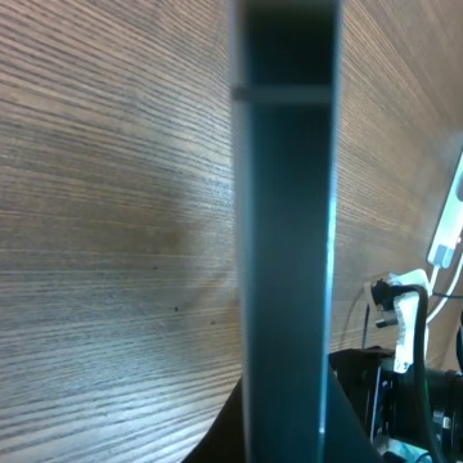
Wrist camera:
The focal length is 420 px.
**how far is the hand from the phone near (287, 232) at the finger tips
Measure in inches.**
2.2

